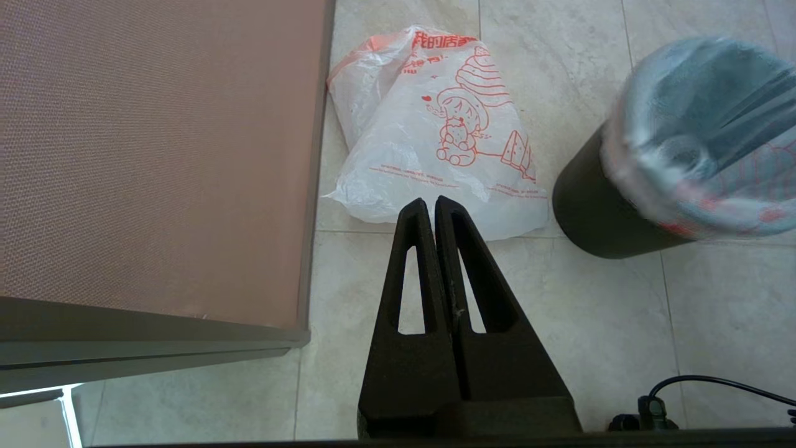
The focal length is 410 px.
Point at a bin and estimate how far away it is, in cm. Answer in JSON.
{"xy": [597, 212], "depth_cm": 59.1}
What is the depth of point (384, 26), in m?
0.87
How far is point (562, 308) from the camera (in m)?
0.68
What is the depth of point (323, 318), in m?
0.66
